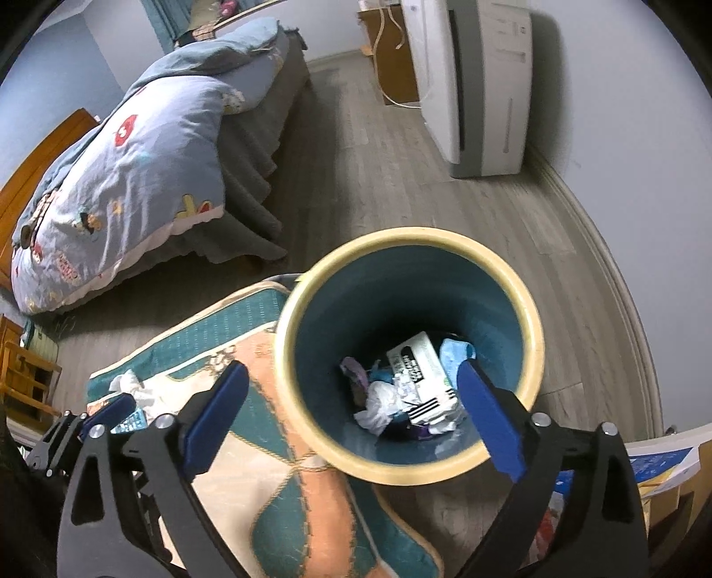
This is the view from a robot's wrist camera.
distance to the spot at (x=508, y=196) minus distance to the spot at (x=181, y=213): 0.260m
Euclidean distance the spot at (x=181, y=213) to the bin at pixel (x=294, y=311): 0.279m
camera distance difference the spot at (x=458, y=118) vs the spot at (x=283, y=495): 0.329m
front-most of the bin at pixel (x=294, y=311), the spot at (x=329, y=353): the bin at pixel (x=294, y=311)
depth order the spot at (x=309, y=512) vs the spot at (x=266, y=217) - farther: the spot at (x=266, y=217)
dist the spot at (x=309, y=512) to the spot at (x=266, y=217): 0.554m
dist the spot at (x=283, y=495) to the spot at (x=458, y=118): 0.784m
